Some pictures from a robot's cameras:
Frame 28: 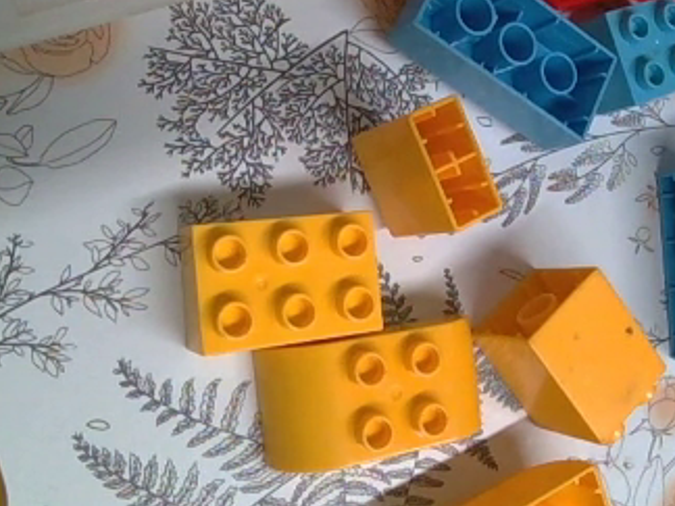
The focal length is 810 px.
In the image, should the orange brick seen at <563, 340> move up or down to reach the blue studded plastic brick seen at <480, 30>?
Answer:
Up.
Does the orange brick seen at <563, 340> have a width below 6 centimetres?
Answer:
Yes.
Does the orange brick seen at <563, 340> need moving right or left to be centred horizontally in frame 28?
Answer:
Left.
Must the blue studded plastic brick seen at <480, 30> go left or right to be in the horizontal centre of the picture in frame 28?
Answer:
Left.
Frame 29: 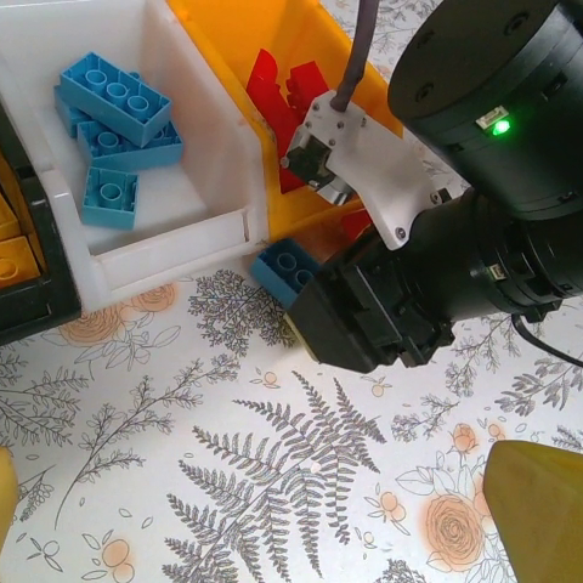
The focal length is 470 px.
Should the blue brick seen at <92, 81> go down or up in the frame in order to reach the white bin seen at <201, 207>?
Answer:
Down.
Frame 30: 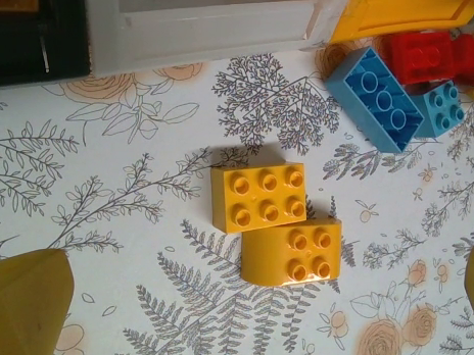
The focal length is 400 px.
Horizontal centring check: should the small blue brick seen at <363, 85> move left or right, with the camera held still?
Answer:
Left.
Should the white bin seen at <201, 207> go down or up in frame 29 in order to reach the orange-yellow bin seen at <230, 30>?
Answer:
Up.
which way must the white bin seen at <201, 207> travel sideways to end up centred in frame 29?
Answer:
Right.
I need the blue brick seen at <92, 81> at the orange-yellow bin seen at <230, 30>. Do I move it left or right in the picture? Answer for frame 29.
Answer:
Right.
